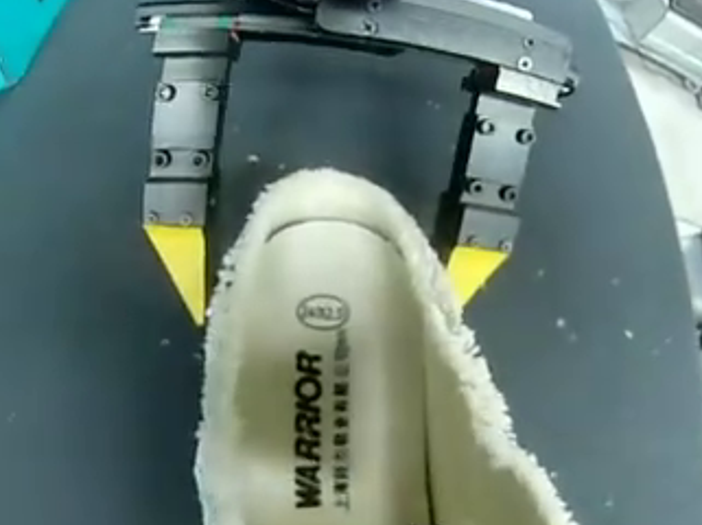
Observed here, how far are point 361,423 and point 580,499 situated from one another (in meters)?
0.121

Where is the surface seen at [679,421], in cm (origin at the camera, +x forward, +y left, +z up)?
(20.1, -18.4, -8.2)

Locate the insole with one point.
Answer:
[335,447]

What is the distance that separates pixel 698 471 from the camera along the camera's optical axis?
19.3 centimetres

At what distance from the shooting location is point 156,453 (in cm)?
15.4

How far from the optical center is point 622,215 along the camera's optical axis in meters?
0.242

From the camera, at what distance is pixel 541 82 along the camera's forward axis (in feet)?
0.420

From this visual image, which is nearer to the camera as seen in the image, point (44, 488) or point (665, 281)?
point (44, 488)

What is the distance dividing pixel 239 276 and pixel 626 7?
77.48 inches

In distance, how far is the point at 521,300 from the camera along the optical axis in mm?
205

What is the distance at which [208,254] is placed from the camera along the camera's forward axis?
143mm

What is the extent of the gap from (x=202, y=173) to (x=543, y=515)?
12.6 centimetres

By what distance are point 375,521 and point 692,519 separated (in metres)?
0.205

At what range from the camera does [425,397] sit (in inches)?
5.52

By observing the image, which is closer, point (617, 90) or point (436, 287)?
point (436, 287)

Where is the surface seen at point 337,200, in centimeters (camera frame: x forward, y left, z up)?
(15.4, 0.5, 2.1)

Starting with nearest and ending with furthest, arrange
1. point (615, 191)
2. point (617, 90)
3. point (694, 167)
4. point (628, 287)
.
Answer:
point (628, 287)
point (615, 191)
point (617, 90)
point (694, 167)

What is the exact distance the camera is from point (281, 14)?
0.122 meters
